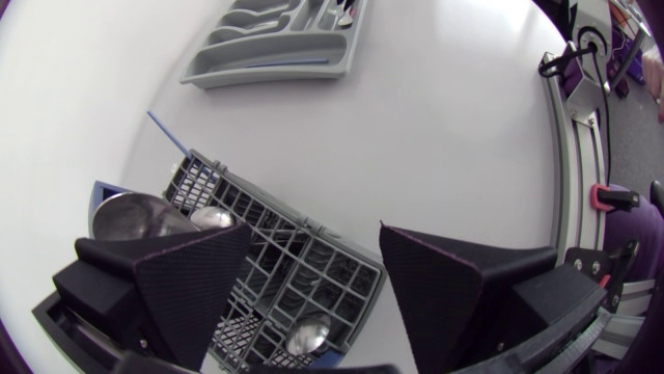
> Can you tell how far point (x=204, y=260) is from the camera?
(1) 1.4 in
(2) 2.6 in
(2)
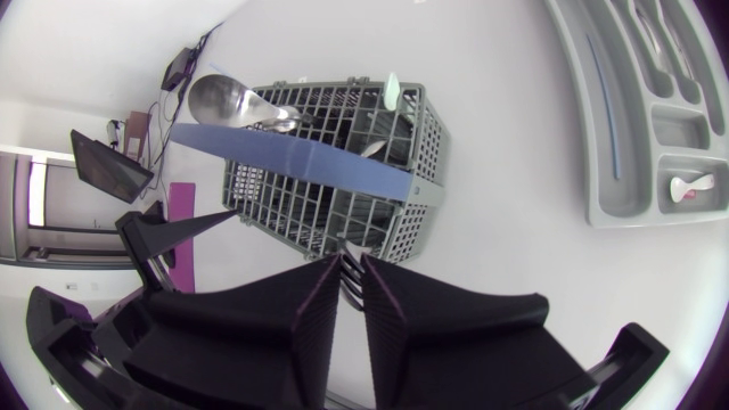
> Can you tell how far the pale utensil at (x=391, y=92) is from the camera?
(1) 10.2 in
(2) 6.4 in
(2)
